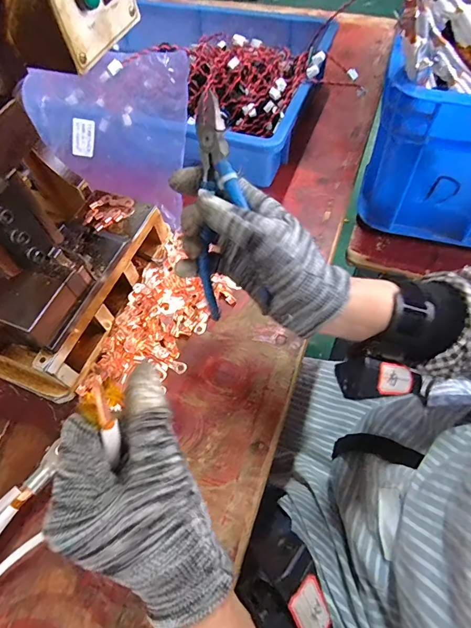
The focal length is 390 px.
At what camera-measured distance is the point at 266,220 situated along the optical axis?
250mm

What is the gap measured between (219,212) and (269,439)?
20.9cm

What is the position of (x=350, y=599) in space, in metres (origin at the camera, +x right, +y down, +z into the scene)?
(0.109, 0.271, 0.365)

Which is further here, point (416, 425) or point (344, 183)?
point (344, 183)

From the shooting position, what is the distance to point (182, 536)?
18.3cm

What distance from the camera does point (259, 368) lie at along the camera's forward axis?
383 mm

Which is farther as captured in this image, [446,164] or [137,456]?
[446,164]

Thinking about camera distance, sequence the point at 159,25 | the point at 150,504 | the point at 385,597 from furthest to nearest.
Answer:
the point at 159,25 → the point at 385,597 → the point at 150,504

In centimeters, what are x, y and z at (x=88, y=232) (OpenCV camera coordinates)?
(-15.2, -8.4, 39.7)

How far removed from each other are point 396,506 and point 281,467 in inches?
8.69

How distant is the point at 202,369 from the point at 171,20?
57.2cm

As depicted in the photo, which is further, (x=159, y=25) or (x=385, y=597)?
(x=159, y=25)

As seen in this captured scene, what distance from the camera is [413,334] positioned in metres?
0.291

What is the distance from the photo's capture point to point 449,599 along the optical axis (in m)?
0.240

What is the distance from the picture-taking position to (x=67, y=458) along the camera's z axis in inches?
6.88

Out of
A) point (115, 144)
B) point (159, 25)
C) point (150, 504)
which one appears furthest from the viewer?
point (159, 25)

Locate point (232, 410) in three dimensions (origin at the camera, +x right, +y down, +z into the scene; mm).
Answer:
(-3, 91, 365)

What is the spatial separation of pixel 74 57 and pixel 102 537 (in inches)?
13.38

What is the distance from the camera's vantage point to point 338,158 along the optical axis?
1.718 ft

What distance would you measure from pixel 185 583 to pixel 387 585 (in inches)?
9.62

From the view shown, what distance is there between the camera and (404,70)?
37.7 cm

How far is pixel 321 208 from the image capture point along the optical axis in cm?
48.5

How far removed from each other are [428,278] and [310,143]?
28.8cm
